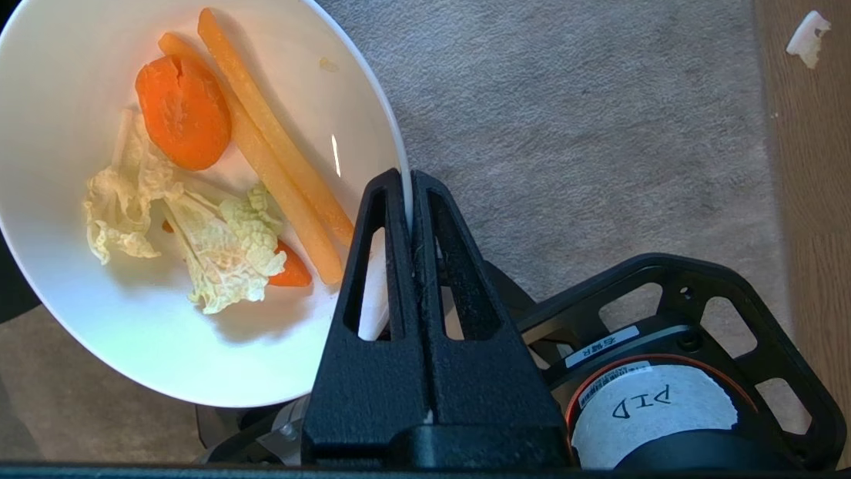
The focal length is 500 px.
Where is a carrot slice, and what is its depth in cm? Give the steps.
Location: (181, 98)
Edge pixels: (166, 56), (203, 168)
Apparent span = √((203 - 166)² + (168 - 56)²) = 118 px
Actual span ≈ 3.5 cm
Distance from the camera = focal length × actual span / apparent span = 500 × 3.5 / 118 = 14.8 cm
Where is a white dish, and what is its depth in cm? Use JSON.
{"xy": [51, 104], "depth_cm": 14.4}
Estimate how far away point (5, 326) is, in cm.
102.0
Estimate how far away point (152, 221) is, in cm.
16.5
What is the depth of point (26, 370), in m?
1.051
